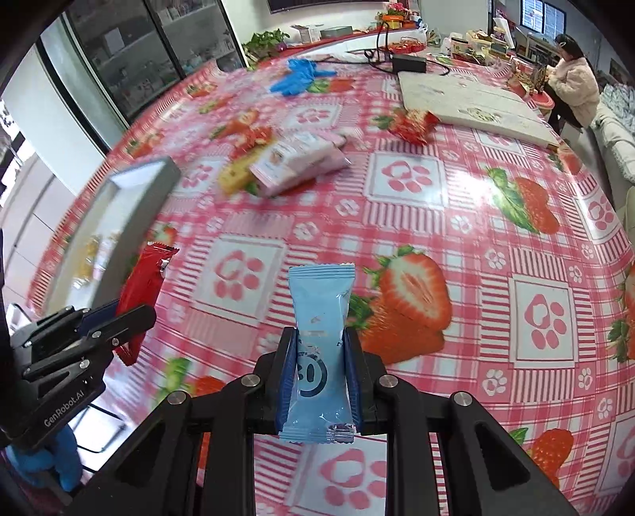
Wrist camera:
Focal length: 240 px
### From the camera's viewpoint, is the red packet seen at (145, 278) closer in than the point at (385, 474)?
no

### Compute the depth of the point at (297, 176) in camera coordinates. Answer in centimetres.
approximately 19.5 cm

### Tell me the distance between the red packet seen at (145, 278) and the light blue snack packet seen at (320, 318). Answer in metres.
approximately 0.124 m

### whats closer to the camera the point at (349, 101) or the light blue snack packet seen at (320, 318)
the light blue snack packet seen at (320, 318)

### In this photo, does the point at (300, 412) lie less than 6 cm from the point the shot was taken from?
no

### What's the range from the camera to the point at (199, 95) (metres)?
approximately 0.449 m

